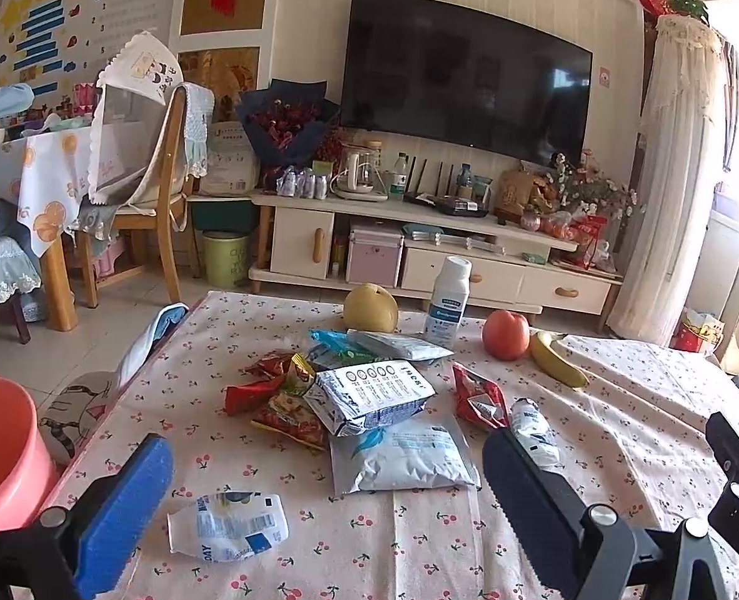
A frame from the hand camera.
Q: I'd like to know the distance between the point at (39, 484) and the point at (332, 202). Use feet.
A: 4.6 ft
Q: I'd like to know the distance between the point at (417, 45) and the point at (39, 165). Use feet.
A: 5.2 ft
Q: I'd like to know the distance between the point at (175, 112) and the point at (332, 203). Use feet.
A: 2.3 ft
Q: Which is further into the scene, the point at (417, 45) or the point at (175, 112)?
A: The point at (417, 45)
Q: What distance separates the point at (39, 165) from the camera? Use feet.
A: 2.8 ft
